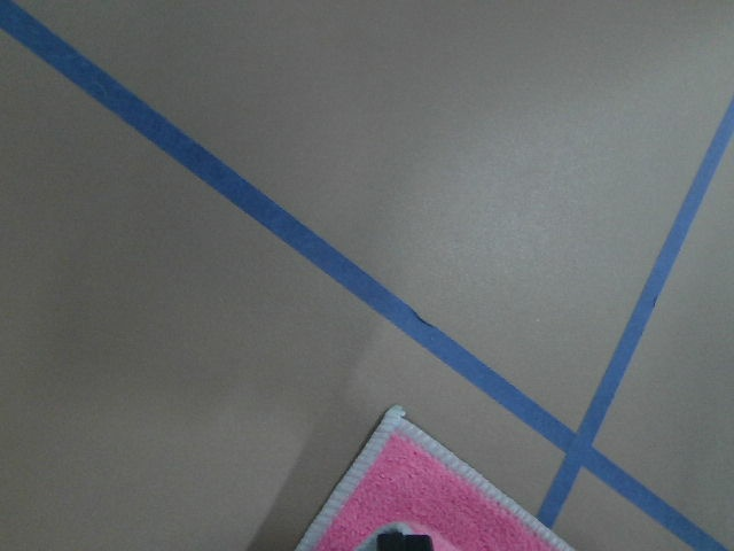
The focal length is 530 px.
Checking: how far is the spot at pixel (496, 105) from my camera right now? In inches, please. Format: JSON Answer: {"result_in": 9.6}
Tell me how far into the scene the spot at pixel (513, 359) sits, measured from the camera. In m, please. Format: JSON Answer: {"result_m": 0.233}
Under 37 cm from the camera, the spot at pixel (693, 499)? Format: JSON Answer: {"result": true}
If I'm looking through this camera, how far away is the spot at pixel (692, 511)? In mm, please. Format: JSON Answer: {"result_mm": 257}
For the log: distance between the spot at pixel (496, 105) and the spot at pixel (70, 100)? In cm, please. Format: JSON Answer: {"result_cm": 17.4}
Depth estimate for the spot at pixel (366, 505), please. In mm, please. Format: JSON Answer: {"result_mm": 206}
